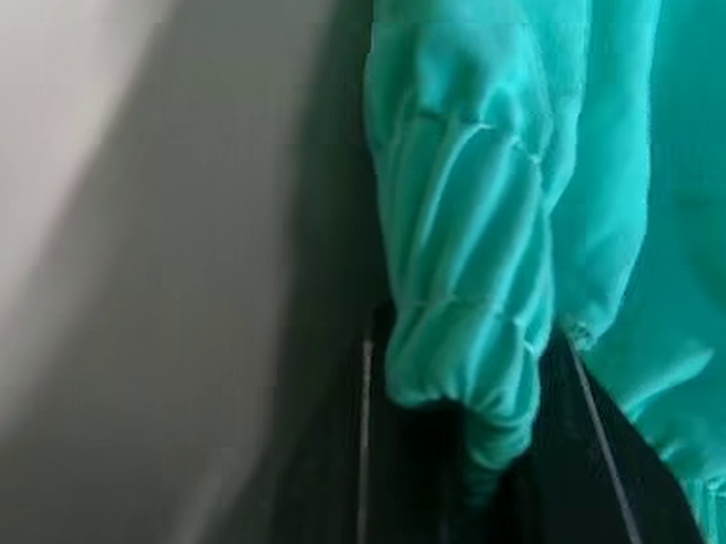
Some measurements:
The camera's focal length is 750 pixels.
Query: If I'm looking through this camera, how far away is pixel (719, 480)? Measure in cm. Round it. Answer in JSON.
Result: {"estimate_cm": 12}
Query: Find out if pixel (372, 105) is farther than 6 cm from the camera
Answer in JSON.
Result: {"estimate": true}
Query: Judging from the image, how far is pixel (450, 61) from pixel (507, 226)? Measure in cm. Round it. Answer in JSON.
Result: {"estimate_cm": 2}
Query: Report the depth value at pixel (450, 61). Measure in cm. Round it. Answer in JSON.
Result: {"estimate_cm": 7}
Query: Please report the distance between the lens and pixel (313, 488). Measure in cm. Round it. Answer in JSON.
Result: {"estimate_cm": 6}
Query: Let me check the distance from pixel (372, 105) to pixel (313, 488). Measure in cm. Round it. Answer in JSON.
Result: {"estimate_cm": 4}
